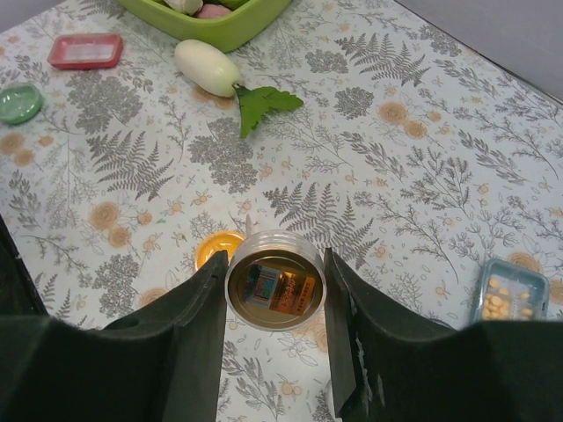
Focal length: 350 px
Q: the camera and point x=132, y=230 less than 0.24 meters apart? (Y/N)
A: N
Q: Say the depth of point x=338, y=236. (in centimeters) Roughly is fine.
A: approx. 43 centimeters
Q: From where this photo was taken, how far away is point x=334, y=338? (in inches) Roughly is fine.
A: approx. 5 inches
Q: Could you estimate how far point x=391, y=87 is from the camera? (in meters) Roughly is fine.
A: approx. 0.52 meters
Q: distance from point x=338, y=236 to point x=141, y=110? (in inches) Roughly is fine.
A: approx. 14 inches
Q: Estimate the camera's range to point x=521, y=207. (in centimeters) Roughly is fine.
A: approx. 43 centimeters
